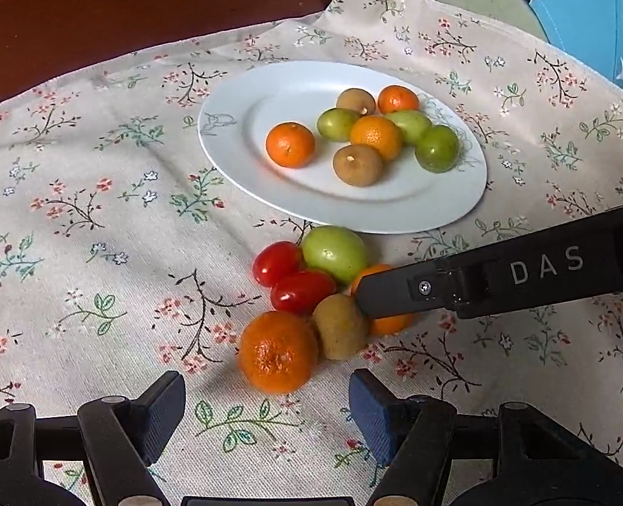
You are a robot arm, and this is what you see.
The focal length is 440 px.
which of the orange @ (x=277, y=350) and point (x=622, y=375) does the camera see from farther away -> Point (x=622, y=375) is more distant.
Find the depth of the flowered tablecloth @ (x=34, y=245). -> 208 mm, roughly.
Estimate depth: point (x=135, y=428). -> It's about 92 mm away.
